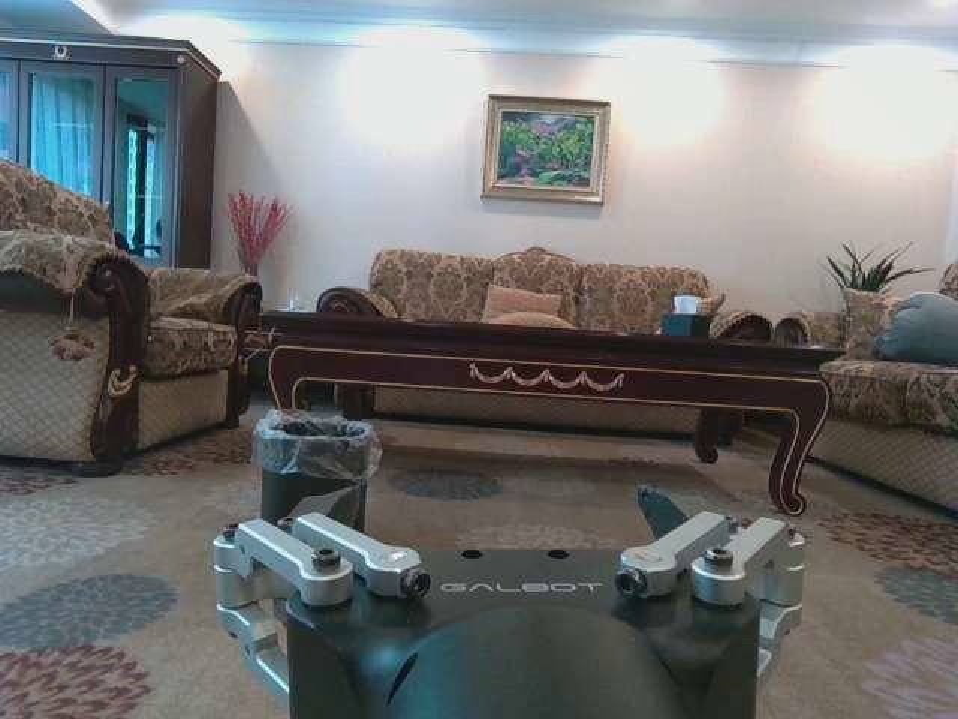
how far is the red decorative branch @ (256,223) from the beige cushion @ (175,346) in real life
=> approx. 212.9 cm
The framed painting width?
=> approx. 77.1 cm
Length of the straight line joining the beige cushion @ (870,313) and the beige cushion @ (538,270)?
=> approx. 175.5 cm
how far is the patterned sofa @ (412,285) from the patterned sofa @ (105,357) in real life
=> approx. 209.5 cm
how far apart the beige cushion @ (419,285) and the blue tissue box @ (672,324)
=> approx. 189.3 cm
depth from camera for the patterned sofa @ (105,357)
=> approx. 167.5 cm
